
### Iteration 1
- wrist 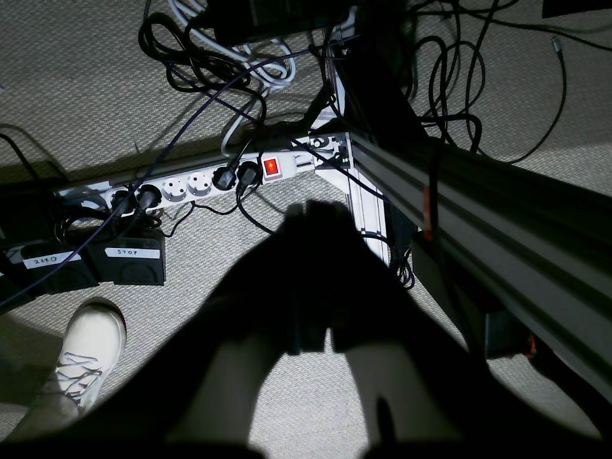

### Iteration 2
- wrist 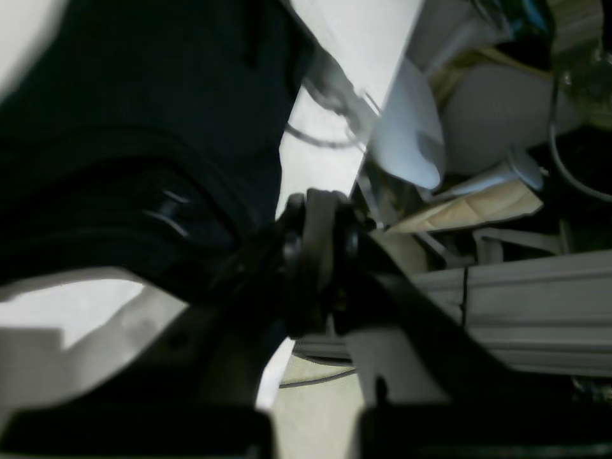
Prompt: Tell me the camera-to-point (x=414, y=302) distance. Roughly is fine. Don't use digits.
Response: Seven centimetres

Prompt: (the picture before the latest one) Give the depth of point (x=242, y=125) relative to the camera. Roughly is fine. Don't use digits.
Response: Sixty-six centimetres

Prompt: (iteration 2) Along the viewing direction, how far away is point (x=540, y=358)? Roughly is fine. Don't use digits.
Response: Twenty-one centimetres

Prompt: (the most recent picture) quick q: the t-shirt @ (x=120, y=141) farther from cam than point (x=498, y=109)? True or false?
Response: False

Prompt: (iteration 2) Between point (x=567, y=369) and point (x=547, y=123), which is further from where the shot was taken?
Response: Point (x=547, y=123)

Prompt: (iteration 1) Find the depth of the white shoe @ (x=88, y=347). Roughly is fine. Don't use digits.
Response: Seventy-four centimetres

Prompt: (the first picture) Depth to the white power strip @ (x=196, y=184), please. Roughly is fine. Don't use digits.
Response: Sixty-four centimetres

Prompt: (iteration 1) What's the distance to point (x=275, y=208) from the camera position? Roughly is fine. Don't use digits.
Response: Seventy-four centimetres

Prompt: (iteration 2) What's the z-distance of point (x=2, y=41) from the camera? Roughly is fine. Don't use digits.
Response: Eighteen centimetres

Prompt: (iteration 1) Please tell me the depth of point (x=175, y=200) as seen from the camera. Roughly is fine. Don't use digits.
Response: Sixty-four centimetres

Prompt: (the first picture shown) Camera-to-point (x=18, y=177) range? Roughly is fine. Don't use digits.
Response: Sixty-six centimetres

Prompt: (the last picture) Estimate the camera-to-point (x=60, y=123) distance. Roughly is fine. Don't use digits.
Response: Nineteen centimetres

